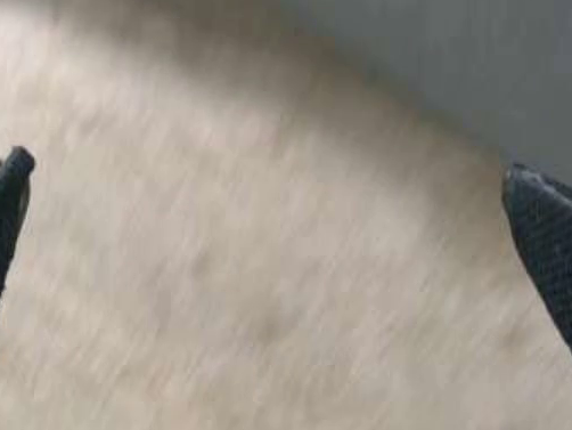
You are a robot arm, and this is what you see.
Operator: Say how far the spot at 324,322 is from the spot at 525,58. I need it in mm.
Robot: I'd say 248 millimeters.
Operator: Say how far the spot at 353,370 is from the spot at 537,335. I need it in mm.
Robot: I'd say 139 millimeters.
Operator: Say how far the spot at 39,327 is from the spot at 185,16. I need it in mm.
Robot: I'd say 353 millimeters.
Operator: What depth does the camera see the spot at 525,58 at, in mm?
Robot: Estimated at 498 millimeters.
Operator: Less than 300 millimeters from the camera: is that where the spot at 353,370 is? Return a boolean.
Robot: False
